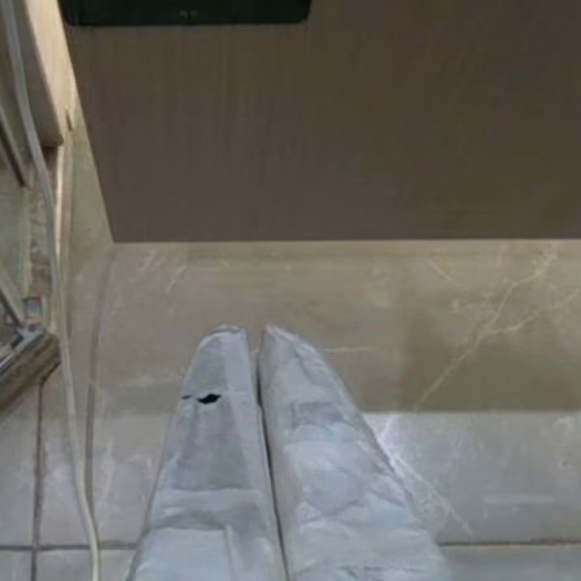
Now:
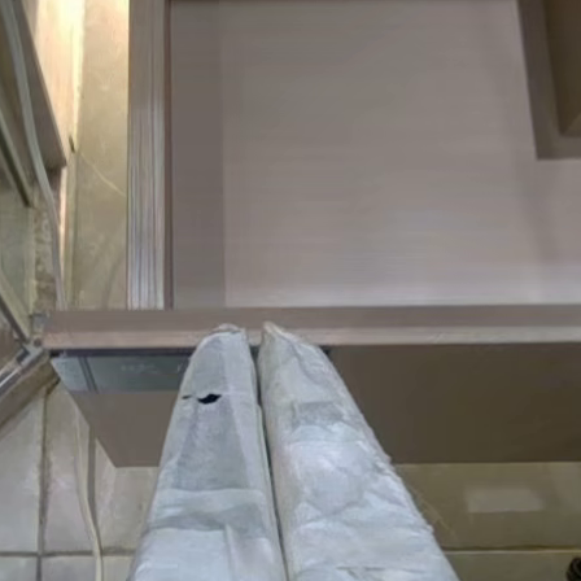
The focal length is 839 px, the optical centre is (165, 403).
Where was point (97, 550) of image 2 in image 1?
[95, 544]
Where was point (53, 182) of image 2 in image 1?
[49, 161]
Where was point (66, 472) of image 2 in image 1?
[62, 463]
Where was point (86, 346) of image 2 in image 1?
moved
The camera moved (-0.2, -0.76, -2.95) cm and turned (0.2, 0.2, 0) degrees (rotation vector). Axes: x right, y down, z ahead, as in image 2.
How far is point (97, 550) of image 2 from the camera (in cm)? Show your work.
Match in image 1: (95, 544)
Lens distortion: small
With the camera's turn undone = (95, 544) rotated by (-0.2, -0.2, 0) degrees = (92, 547)
Disparity in x = 92 - 97 = -5 px, too small to triangulate
Depth ~ 70.5 cm
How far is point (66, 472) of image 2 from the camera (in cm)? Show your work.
Match in image 1: (62, 463)
Lens distortion: small
With the camera's turn undone = (62, 463) rotated by (-0.2, -0.2, 0) degrees = (59, 466)
Disparity in x = 59 - 66 = -7 px, too small to triangulate
Depth ~ 72.6 cm
